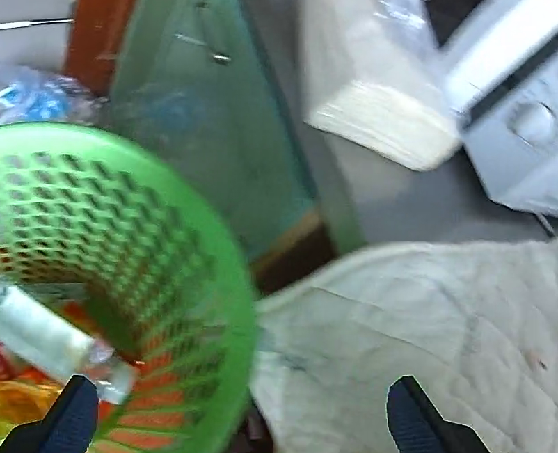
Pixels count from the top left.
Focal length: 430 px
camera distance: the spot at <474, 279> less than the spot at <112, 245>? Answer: Yes.
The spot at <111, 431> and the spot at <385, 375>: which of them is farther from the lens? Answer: spot at <111, 431>
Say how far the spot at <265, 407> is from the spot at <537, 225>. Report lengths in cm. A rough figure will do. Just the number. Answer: 37
